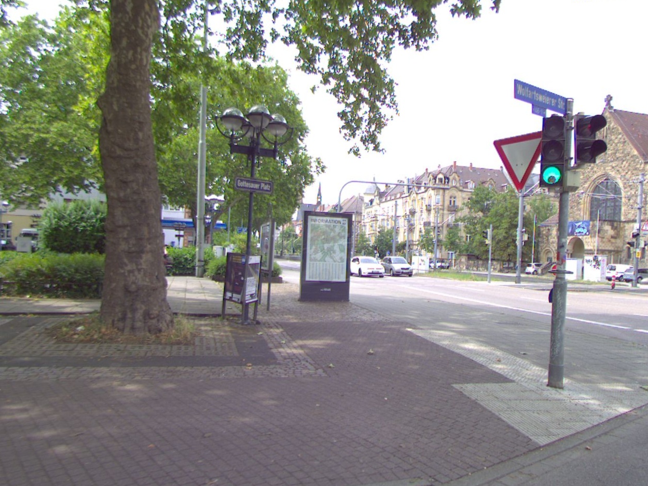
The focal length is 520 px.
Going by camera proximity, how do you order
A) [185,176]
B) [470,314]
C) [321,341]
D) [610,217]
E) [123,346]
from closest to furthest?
[123,346], [321,341], [470,314], [185,176], [610,217]

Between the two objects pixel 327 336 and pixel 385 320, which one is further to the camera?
pixel 385 320

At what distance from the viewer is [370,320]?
10.4 m

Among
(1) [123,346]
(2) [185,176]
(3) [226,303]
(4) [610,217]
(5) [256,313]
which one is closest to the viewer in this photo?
(1) [123,346]

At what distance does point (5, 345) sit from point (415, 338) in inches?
234

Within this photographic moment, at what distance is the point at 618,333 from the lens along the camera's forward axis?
11202 mm

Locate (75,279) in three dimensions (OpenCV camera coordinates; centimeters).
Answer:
(-557, 79, 1173)

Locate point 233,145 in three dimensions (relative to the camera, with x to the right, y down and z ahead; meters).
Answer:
(-1.69, -1.74, 9.71)

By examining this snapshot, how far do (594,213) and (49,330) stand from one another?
7038 centimetres

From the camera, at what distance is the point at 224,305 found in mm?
11650

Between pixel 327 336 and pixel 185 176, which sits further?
pixel 185 176

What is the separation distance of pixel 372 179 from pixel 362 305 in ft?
57.3

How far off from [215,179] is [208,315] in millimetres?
32798

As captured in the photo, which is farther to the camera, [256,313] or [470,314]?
[470,314]

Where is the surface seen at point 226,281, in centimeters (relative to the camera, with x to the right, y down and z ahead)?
(-187, 72, 995)

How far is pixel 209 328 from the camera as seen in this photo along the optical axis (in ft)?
29.2

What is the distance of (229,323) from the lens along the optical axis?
9.40 metres

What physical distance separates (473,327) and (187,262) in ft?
54.1

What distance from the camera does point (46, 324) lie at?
27.6 ft

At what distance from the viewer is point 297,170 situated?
54990 mm

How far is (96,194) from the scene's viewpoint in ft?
215

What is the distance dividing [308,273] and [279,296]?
1300mm

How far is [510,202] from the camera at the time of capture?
241ft
